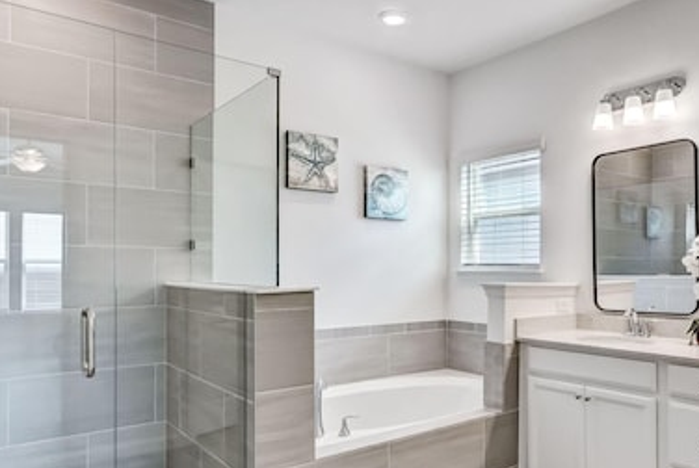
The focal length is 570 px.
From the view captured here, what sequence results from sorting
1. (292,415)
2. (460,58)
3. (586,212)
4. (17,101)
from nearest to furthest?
1. (292,415)
2. (17,101)
3. (586,212)
4. (460,58)

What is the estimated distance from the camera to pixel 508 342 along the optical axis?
9.27 feet

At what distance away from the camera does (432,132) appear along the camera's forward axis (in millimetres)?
4081

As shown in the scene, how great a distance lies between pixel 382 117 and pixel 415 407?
6.20 feet

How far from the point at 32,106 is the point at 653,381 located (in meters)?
2.86

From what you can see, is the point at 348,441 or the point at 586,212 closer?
the point at 348,441

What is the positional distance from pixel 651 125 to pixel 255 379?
7.72 ft

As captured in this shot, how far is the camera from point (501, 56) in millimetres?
3797

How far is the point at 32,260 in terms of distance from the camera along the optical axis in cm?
249

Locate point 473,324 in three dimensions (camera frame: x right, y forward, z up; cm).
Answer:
(86, 381, -62)

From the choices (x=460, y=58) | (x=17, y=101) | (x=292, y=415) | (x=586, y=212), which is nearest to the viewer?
(x=292, y=415)

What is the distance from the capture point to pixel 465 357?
3.83 m

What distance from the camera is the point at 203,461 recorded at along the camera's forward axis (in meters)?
2.42

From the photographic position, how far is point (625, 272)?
2.93 meters

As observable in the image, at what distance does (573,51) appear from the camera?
3321mm

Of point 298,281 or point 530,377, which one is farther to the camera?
point 298,281

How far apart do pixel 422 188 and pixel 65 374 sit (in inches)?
95.6

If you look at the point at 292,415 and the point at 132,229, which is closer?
the point at 292,415

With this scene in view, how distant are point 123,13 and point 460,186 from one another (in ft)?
7.30

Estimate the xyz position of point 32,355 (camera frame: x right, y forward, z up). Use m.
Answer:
(-1.30, 2.55, -0.52)

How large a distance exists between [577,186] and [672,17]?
975 mm

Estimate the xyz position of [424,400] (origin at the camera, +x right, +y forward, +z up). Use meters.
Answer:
(0.48, 3.49, -1.06)

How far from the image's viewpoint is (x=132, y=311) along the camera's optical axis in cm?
271
